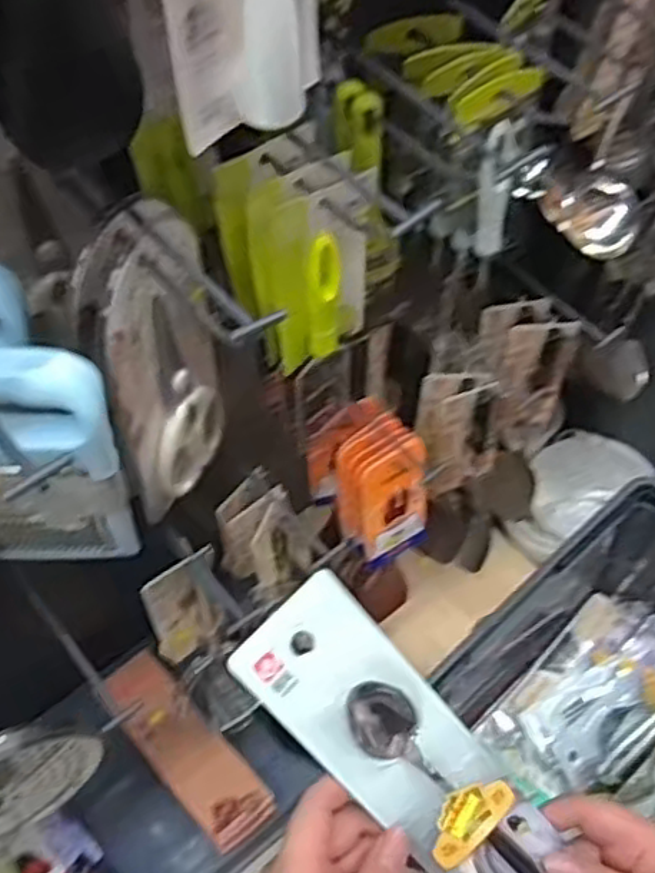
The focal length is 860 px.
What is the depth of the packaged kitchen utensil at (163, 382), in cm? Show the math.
Edge pixels: (137, 205), (187, 496)
Real size ~ 22.2 cm
Size in the image = sqrt((187 - 137)**2 + (496 - 205)**2) = 295 px
Distance from the camera = focal length * real size / size in the image = 860 * 22.2 / 295 = 64.7 cm
